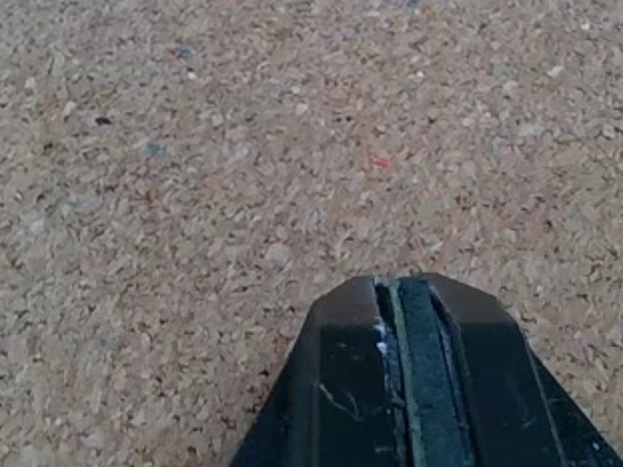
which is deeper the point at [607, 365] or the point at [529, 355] The point at [607, 365].
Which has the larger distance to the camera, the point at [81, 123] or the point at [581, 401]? The point at [81, 123].
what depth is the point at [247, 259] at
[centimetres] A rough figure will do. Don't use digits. Eleven centimetres.
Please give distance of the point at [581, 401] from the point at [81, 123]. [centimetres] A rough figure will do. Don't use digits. Eight centimetres.
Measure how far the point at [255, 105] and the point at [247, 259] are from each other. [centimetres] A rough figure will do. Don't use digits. Three centimetres.
